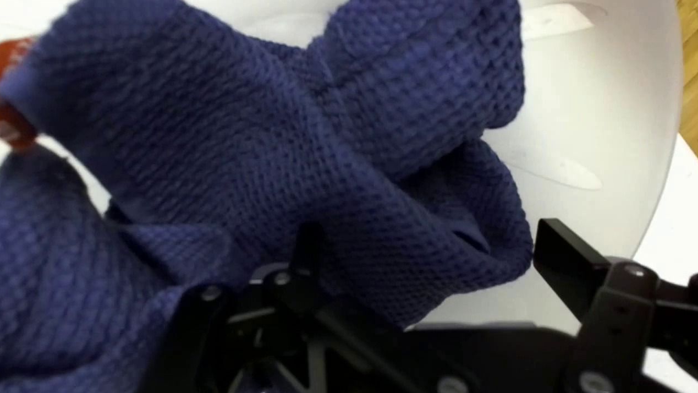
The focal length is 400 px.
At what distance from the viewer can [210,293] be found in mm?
107

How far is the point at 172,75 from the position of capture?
0.379 feet

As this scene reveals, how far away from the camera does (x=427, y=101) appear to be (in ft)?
0.42

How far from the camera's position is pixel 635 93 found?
0.21m

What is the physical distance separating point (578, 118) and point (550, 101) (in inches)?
0.79

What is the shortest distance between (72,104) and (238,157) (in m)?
0.05

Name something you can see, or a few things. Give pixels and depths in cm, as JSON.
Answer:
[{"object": "cloth", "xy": [260, 147], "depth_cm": 13.9}, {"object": "bowl", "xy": [613, 109], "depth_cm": 21.0}]

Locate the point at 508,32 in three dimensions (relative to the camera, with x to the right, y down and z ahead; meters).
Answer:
(0.047, -0.048, 0.119)

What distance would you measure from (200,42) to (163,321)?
0.263 feet

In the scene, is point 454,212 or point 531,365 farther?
point 454,212

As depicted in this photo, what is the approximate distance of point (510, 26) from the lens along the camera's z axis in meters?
0.12

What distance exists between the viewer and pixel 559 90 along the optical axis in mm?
201

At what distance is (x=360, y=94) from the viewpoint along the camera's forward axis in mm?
132

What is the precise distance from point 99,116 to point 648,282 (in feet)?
0.52

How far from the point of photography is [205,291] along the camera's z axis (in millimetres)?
107

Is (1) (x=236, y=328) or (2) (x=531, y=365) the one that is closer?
(2) (x=531, y=365)

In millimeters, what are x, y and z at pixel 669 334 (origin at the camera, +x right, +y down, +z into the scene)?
(90, 39, 113)

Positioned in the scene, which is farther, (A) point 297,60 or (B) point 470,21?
(A) point 297,60
